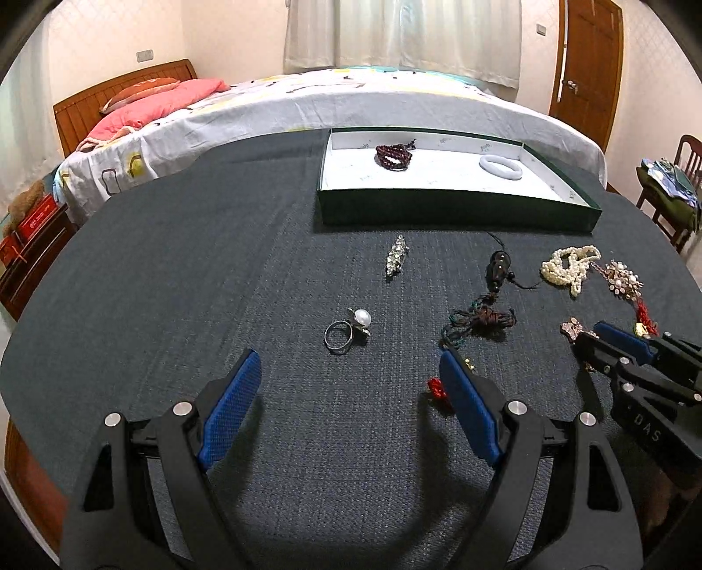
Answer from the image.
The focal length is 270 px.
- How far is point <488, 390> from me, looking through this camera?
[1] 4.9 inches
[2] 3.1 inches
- 2
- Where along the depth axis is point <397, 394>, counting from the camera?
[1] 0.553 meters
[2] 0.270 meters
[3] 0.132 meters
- 3
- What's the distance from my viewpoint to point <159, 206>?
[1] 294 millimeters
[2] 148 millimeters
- 1
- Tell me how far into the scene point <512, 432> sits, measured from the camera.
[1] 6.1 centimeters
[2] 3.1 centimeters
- 1
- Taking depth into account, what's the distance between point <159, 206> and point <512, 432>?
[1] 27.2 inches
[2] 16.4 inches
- 2
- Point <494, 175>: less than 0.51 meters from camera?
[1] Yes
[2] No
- 1
